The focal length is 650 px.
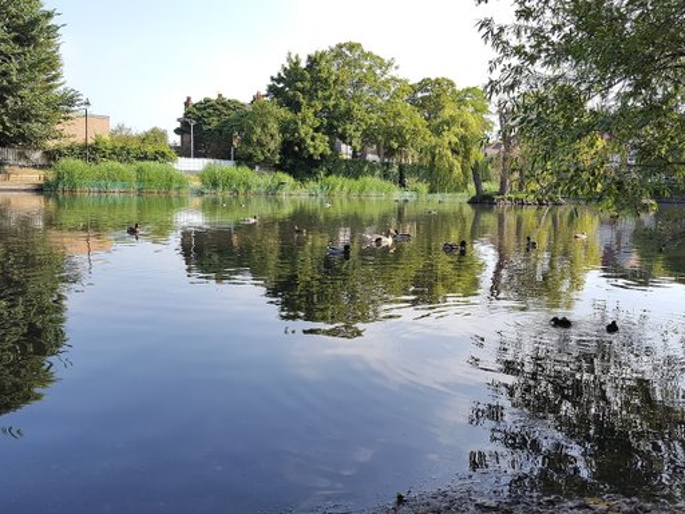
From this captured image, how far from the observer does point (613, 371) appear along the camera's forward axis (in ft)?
29.7

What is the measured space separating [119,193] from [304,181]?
2295 centimetres

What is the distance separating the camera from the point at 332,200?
209 feet

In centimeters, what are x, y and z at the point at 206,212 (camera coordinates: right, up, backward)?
(-830, 274, -3962)

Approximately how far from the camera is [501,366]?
919cm

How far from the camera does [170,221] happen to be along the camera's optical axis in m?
32.0

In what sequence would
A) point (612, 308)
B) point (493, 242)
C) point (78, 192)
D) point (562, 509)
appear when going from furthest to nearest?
1. point (78, 192)
2. point (493, 242)
3. point (612, 308)
4. point (562, 509)

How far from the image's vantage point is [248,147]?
7393 centimetres

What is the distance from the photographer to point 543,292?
50.4 feet

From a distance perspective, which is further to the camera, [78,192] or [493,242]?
[78,192]

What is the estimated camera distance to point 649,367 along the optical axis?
9.32 meters

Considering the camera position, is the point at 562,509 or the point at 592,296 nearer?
the point at 562,509

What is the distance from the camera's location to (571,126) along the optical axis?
7.74 m

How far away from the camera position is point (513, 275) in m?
18.2

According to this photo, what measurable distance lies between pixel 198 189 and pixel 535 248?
4533 centimetres

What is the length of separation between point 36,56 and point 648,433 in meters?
65.5

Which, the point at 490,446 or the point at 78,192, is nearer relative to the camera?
the point at 490,446

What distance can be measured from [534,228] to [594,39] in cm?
3007

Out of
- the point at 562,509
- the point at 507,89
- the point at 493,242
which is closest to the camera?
the point at 562,509

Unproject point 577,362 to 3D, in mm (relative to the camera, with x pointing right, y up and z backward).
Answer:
(3400, -1520, -9457)

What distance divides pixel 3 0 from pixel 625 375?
63874 millimetres

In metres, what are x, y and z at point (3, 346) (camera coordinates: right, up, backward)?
(-4.91, -1.29, -9.35)

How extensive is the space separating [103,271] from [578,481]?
1376 cm
